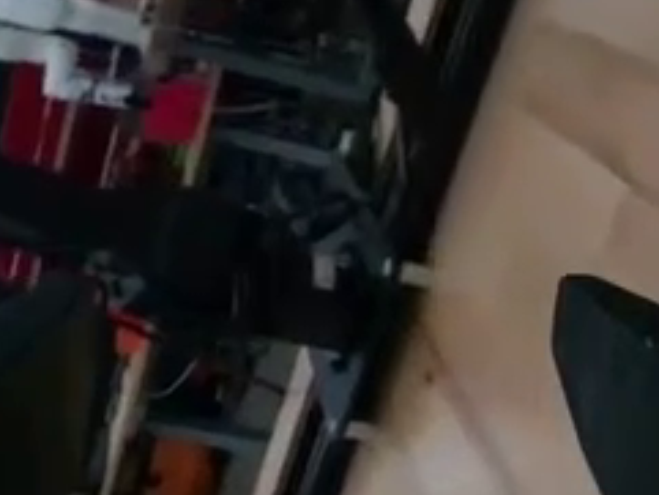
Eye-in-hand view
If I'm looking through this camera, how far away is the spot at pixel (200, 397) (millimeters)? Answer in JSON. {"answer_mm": 3667}
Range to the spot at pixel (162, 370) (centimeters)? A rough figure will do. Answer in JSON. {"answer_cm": 346}
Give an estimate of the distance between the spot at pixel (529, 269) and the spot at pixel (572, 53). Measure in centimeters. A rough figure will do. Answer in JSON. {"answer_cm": 10}
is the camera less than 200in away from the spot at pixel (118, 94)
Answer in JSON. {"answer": true}
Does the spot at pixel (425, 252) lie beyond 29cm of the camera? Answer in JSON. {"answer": true}
